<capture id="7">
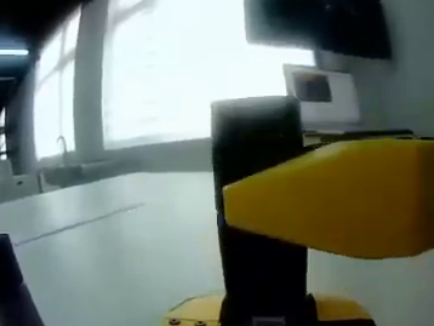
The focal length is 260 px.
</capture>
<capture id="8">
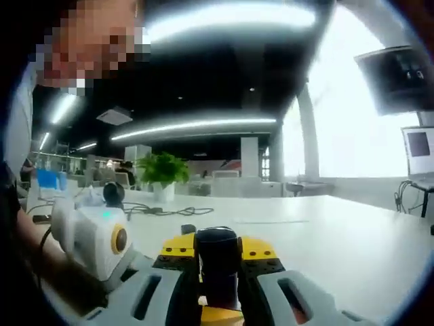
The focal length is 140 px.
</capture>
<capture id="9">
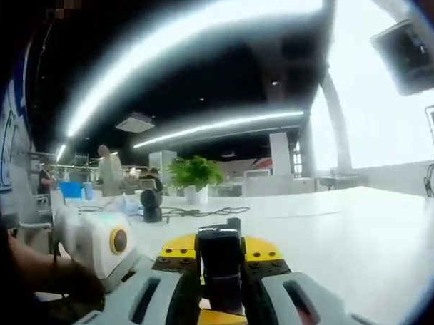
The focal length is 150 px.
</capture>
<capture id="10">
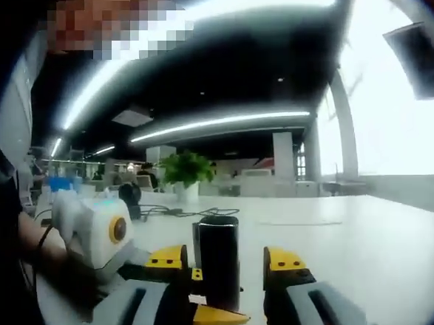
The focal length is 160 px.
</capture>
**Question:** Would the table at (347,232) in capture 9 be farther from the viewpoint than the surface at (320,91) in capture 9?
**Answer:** No.

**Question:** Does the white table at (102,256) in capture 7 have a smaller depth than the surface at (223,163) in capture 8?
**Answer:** Yes.

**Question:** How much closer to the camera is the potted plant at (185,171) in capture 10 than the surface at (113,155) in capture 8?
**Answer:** 124.9 inches.

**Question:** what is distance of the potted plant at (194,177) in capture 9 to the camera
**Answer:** 35.2 inches.

